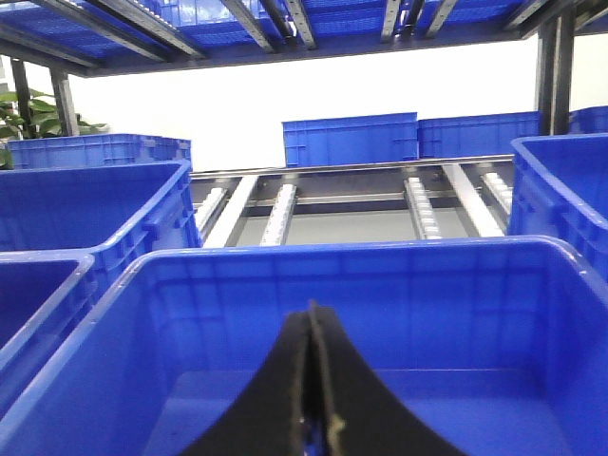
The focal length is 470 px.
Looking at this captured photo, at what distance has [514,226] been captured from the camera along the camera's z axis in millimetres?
742

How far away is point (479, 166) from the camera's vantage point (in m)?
1.119

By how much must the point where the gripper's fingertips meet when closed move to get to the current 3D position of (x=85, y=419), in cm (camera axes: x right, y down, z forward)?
(-17.3, 12.7, 25.5)

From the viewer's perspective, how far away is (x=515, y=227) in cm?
73.7

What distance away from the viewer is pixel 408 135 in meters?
1.490

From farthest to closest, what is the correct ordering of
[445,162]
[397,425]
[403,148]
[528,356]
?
1. [403,148]
2. [445,162]
3. [528,356]
4. [397,425]

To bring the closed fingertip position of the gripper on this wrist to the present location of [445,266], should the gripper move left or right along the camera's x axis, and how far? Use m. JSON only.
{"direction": "right", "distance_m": 0.142}

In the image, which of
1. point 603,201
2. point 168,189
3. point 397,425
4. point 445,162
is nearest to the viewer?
point 397,425

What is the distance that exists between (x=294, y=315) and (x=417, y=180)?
1.073 metres

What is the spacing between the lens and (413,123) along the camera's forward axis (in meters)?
1.481

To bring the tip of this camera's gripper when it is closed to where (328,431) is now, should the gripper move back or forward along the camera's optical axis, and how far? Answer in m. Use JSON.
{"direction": "back", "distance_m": 0.048}

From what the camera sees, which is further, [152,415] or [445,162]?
[445,162]

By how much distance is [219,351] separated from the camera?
540 millimetres

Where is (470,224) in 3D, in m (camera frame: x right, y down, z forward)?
(0.312, 0.014, 0.864)

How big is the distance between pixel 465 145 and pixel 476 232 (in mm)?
1090

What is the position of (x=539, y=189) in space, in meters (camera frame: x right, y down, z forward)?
(0.315, -0.037, 0.623)

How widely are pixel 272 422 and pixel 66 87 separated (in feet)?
7.565

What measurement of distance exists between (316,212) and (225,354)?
64.7 cm

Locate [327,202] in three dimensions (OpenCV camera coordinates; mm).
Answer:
(65, -35, 1147)

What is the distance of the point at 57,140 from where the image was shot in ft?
5.222

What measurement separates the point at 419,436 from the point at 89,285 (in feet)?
1.594

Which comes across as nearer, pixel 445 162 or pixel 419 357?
pixel 419 357

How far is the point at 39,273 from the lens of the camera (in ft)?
1.694

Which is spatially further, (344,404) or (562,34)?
(562,34)

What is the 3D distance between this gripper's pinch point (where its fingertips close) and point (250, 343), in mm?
434

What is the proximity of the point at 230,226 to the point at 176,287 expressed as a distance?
1.302 ft

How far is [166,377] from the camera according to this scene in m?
0.528
